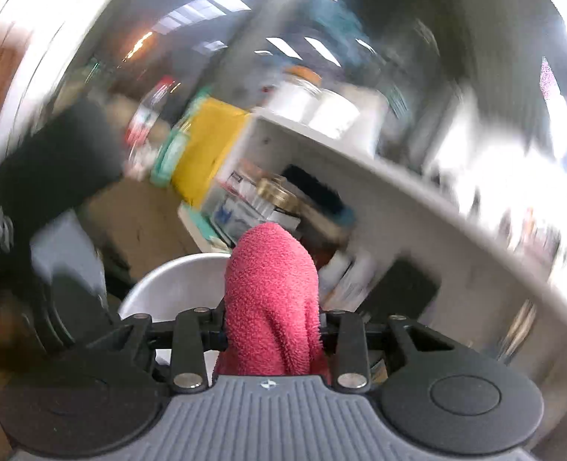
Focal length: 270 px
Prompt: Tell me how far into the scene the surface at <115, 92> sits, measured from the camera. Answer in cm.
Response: about 61.4 centimetres

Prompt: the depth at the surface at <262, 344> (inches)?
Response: about 3.7 inches

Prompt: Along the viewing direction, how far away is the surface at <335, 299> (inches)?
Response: about 15.8 inches

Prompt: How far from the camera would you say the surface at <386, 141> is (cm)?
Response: about 186.4 centimetres

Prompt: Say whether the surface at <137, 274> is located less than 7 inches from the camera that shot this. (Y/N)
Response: N

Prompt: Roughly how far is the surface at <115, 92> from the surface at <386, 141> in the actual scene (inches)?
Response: about 69.6 inches

